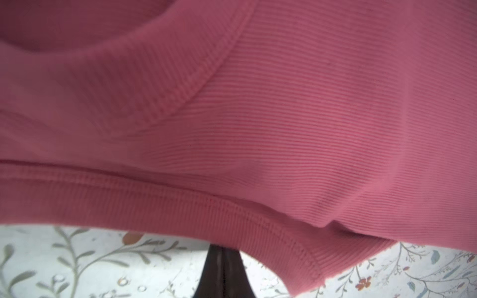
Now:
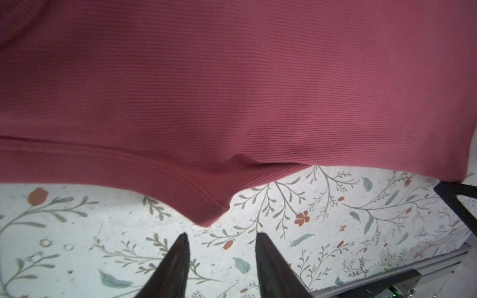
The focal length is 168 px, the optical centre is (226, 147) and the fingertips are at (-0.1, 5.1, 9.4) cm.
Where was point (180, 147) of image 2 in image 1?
[287, 208]
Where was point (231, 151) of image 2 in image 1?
[331, 216]
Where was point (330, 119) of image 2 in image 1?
[434, 195]
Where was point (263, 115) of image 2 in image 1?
[376, 185]
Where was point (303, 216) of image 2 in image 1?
[366, 281]
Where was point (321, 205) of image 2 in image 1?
[386, 272]
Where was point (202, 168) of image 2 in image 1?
[298, 228]
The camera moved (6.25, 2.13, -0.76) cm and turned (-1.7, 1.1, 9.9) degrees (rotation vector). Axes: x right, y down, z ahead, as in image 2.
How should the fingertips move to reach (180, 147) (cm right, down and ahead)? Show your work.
In image 1: (287, 208)
Lens distortion: small
Corrected for the turn = (287, 208) rotated by (1.7, -1.1, -9.9) degrees = (292, 191)
Disparity in x = 292 - 180 = 112 px
Pixels from centre = 292 - 226 = 66 px
Depth = (focal length * move right - pixels from centre * move ahead) / disparity = (168 * 6.25 - 66 * (-0.76)) / 112 = (1050 - (-50.16)) / 112 = 1100.16 / 112 = 9.8 cm
Right of the camera = (x - centre x) * depth / focal length = (180 - 226) * 9.8 / 168 = -2.7 cm
Down from the camera = (y - centre y) * depth / focal length = (147 - 147) * 9.8 / 168 = 0.0 cm
From the fingertips = (right, down, depth) - fingertips = (-2.7, 0.0, 9.8) - (-0.1, 5.1, 9.4) = (-2.6, -5.1, 0.4) cm
Would closing now pinch that exact spot? no
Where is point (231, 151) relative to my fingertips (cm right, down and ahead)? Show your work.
In image 1: (331, 216)
Lens distortion: small
Corrected for the turn = (331, 216) rotated by (1.7, -1.1, -9.9) degrees = (335, 191)
Disparity in x = 335 - 231 = 104 px
Pixels from centre = 335 - 226 = 109 px
Depth = (focal length * move right - pixels from centre * move ahead) / disparity = (168 * 6.25 - 109 * (-0.76)) / 104 = (1050 - (-82.84)) / 104 = 1132.84 / 104 = 10.9 cm
Right of the camera = (x - centre x) * depth / focal length = (231 - 226) * 10.9 / 168 = 0.3 cm
Down from the camera = (y - centre y) * depth / focal length = (151 - 147) * 10.9 / 168 = 0.3 cm
From the fingertips = (right, down, depth) - fingertips = (0.3, 0.3, 10.9) - (-0.1, 5.1, 9.4) = (0.4, -4.8, 1.5) cm
Would closing now pinch that exact spot? no
